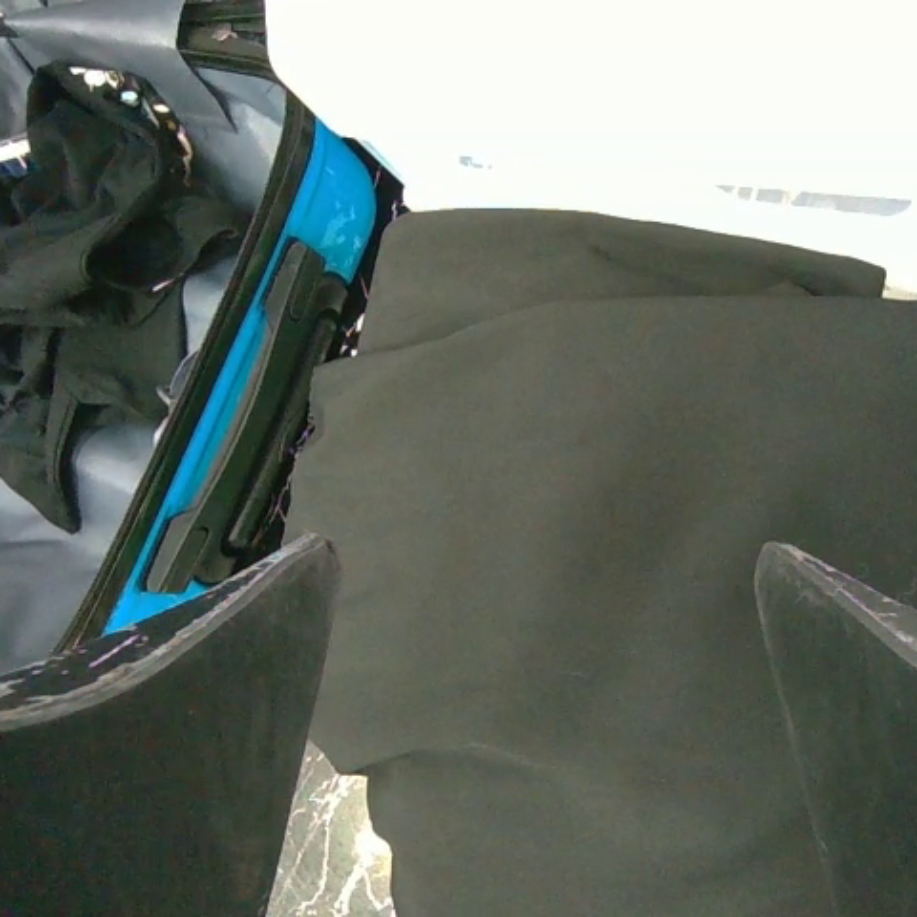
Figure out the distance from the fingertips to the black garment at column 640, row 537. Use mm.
About 81 millimetres.

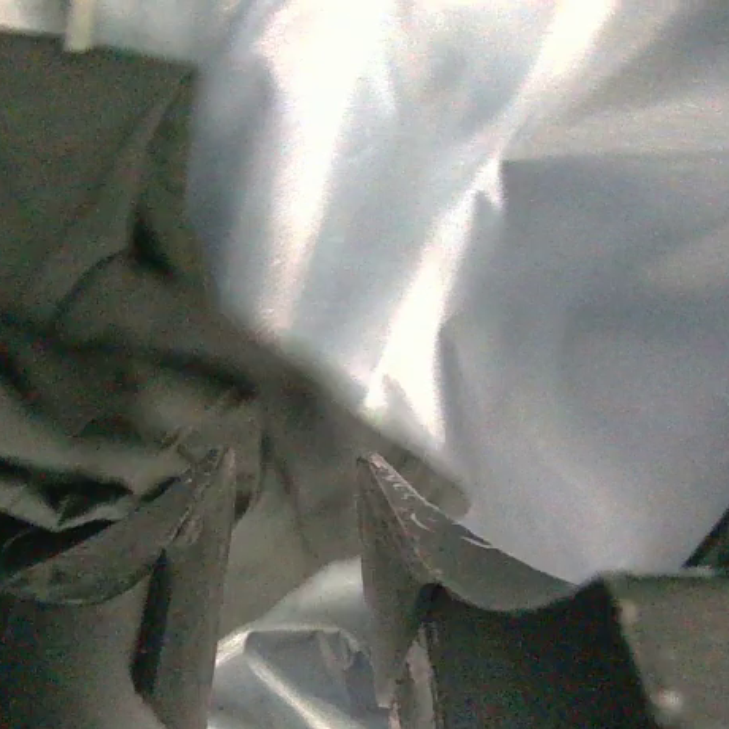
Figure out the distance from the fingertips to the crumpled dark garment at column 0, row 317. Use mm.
About 106 millimetres.

